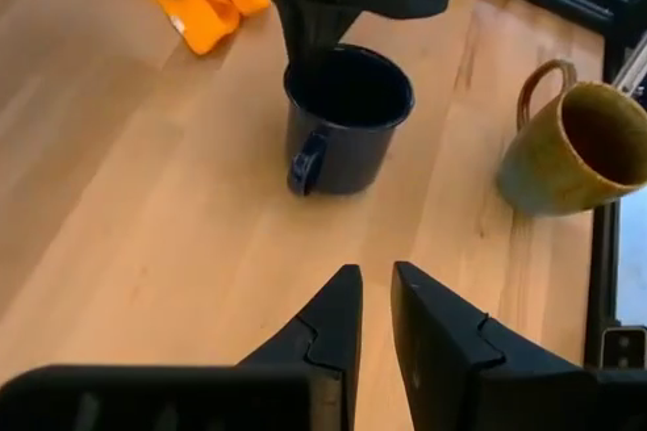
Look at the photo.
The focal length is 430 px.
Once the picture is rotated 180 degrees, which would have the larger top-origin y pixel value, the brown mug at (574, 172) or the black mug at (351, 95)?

the black mug

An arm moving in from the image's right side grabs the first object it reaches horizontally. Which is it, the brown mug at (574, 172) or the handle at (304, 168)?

the brown mug

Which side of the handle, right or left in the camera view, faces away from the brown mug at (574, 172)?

left

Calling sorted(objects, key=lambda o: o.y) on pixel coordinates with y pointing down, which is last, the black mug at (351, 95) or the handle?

the handle

